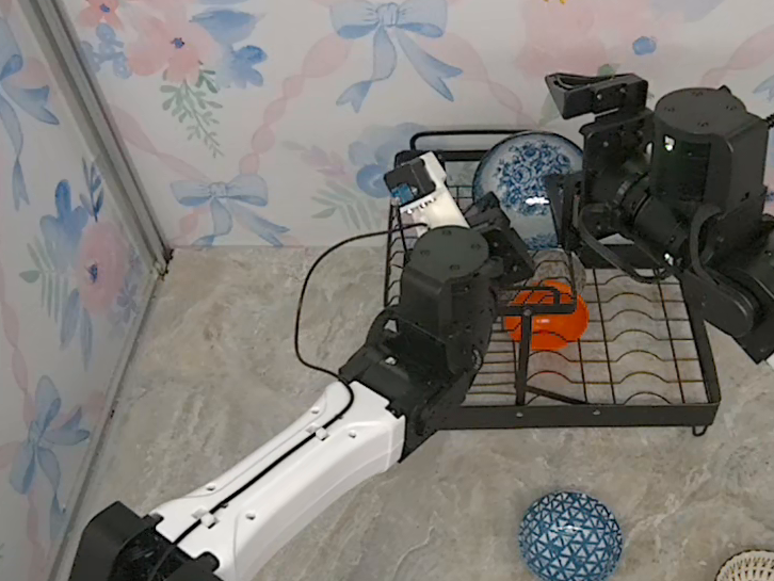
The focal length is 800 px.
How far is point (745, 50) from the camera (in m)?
1.00
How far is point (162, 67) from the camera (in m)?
1.02
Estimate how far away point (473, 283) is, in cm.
58.5
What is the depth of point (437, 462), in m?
1.00
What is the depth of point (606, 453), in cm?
100.9
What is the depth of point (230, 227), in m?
1.23
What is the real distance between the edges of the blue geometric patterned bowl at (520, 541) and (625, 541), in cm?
11.8
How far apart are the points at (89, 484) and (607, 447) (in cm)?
67.5
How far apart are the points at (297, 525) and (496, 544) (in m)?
0.46
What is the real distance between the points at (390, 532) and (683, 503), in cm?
35.5
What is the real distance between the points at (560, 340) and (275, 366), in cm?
39.2
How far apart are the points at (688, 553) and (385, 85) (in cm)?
69.9
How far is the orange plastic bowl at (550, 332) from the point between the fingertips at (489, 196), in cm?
34.1
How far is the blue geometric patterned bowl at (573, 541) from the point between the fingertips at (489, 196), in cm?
41.1
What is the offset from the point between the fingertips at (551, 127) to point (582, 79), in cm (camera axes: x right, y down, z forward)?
2.1, -2.4, -5.3
